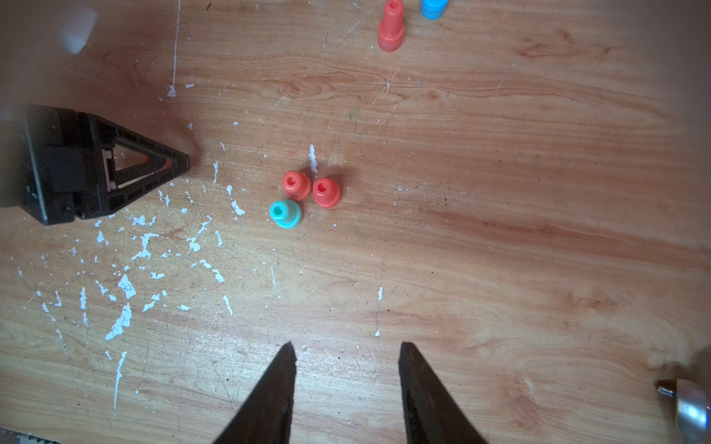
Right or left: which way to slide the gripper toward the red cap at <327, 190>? Left, judging by the image.
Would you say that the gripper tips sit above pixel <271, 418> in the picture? Yes.
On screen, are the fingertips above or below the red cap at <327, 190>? In the 2D image, the fingertips are below the red cap at <327, 190>.
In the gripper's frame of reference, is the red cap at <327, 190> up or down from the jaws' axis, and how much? Shift 0.011 meters up to line up.
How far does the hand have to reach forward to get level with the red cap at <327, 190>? 0.139 meters in the pointing direction.
